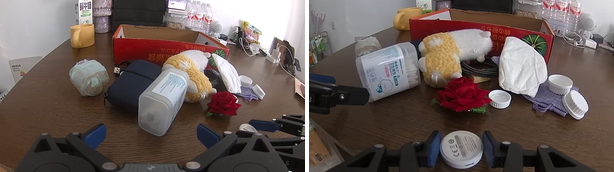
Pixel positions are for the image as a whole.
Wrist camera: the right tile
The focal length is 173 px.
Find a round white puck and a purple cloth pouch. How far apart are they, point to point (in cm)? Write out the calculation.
Round white puck: pixel (461, 148), depth ~ 13.6 cm
Purple cloth pouch: pixel (551, 101), depth ~ 21.5 cm
Offset across the image ~ 12.9 cm
Depth offset = 21.5 - 13.6 = 7.9 cm
Total distance = sqrt(offset across the image**2 + depth offset**2) = sqrt(12.9**2 + 7.9**2) = 15.1 cm
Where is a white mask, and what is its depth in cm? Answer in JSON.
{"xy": [521, 69], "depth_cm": 24.2}
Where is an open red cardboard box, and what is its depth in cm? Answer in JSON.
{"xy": [516, 32], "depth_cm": 30.6}
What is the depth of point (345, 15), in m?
1.128
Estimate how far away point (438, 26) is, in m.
0.357
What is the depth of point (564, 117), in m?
0.199
